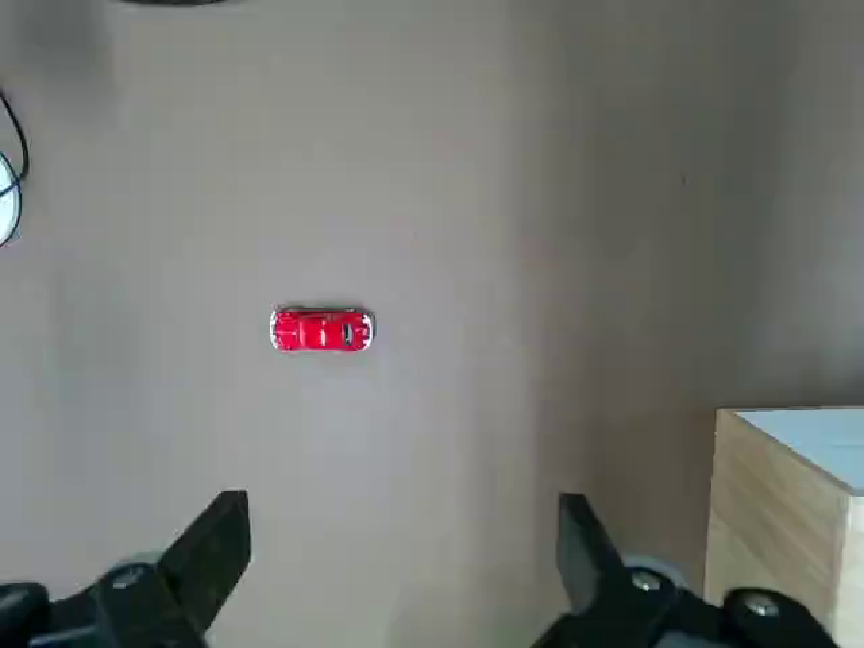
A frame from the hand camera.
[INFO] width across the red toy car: 1.9 in
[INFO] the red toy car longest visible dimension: 4.7 in
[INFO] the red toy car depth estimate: 22.9 in
